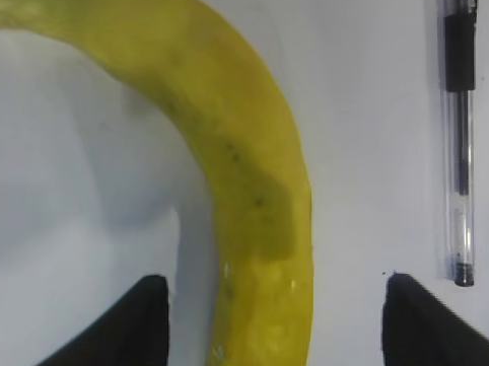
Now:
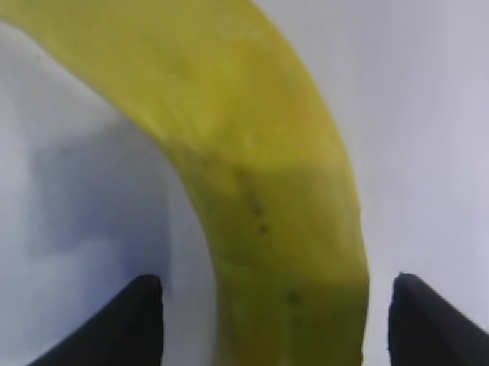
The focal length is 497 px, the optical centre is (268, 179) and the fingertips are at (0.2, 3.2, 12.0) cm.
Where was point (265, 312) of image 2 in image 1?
[240, 215]
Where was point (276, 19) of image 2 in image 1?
[239, 24]
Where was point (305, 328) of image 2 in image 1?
[267, 224]
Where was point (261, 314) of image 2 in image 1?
[237, 216]
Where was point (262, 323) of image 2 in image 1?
[238, 223]
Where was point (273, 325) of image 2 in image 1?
[245, 223]
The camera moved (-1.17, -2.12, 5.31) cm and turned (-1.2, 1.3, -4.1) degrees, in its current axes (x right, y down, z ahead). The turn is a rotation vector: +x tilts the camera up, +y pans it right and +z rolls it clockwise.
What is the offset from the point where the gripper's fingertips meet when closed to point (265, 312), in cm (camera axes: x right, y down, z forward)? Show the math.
Match in image 1: (240, 215)
Lens distortion: small
With the camera's turn undone = (240, 215) rotated by (1.2, -1.3, 4.1) degrees = (227, 202)
Parallax in y = 202 − 312 = -110 px
Pixels from centre = 202 − 179 = 23 px
Depth = (focal length × move down − pixels from centre × move ahead) ÷ parallax = (497 × (-2.12) − 23 × 5.31) ÷ (-110) = (-1053.64 − 122.13) ÷ (-110) = -1175.77 ÷ (-110) = 10.7 cm
Right of the camera = (x − centre x) × depth ÷ focal length = (265 − 268) × 10.7 ÷ 497 = -0.1 cm
Down from the camera = (y − centre y) × depth ÷ focal length = (312 − 179) × 10.7 ÷ 497 = 2.9 cm
Offset = (right, down, depth) − fingertips = (-0.1, 2.9, 10.7) − (0.2, 3.2, 12.0) = (-0.3, -0.3, -1.3) cm
Between the fingers? yes
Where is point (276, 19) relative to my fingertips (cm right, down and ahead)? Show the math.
Match in image 1: (239, 24)
Lens distortion: small
With the camera's turn undone = (239, 24) rotated by (1.2, -1.3, 4.1) degrees = (239, 10)
Parallax in x = 239 − 276 = -37 px
Pixels from centre = 239 − 268 = -29 px
Depth = (focal length × move right − pixels from centre × move ahead) ÷ parallax = (497 × (-1.17) − (-29) × 5.31) ÷ (-37) = (-581.49 − (-153.99)) ÷ (-37) = -427.5 ÷ (-37) = 11.6 cm
Right of the camera = (x − centre x) × depth ÷ focal length = (276 − 268) × 11.6 ÷ 497 = 0.2 cm
Down from the camera = (y − centre y) × depth ÷ focal length = (19 − 179) × 11.6 ÷ 497 = -3.7 cm
Offset = (right, down, depth) − fingertips = (0.2, -3.7, 11.6) − (0.2, 3.2, 12.0) = (0.0, -6.9, -0.4) cm
Between the fingers? no
